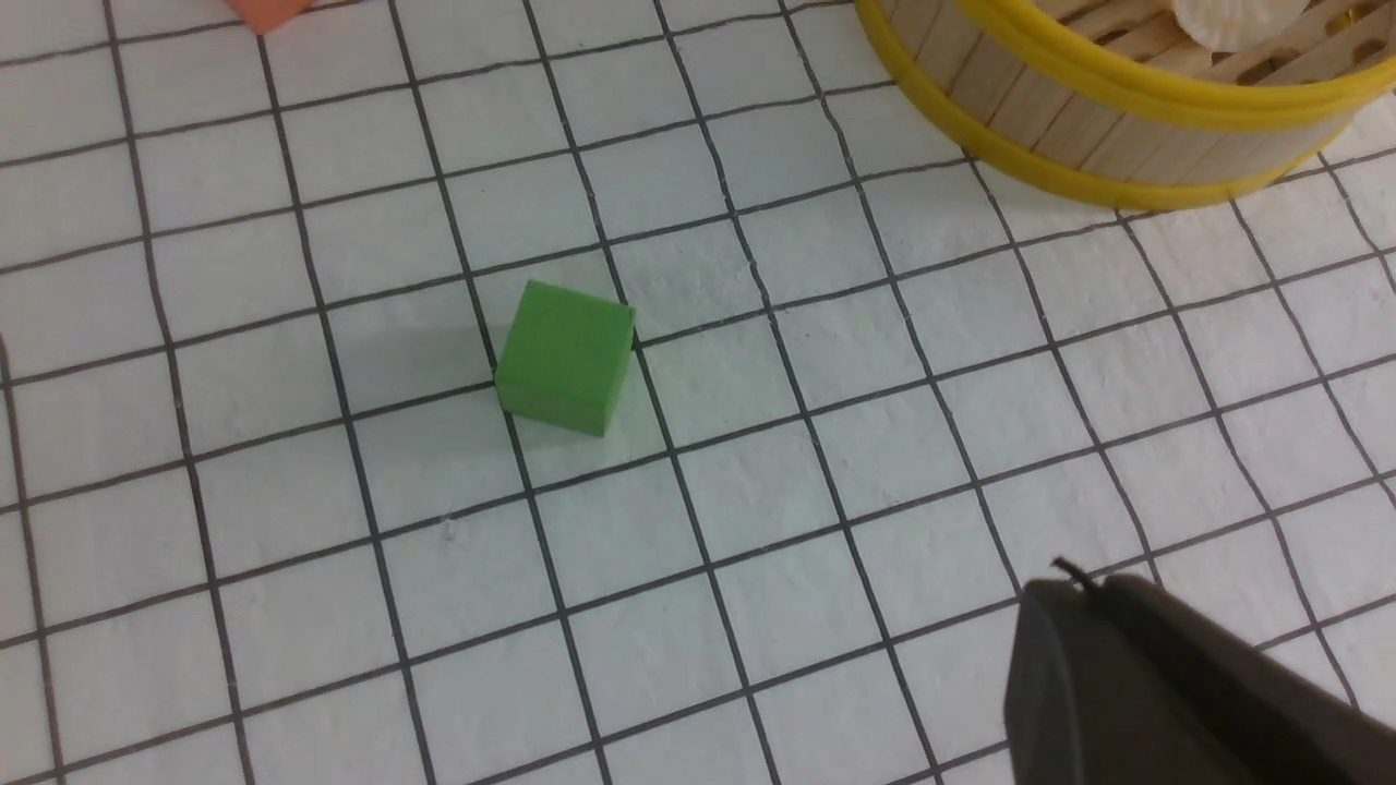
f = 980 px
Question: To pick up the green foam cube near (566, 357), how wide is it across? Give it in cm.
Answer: approx. 3.7 cm

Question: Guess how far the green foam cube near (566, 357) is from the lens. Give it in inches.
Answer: approx. 11.7 in

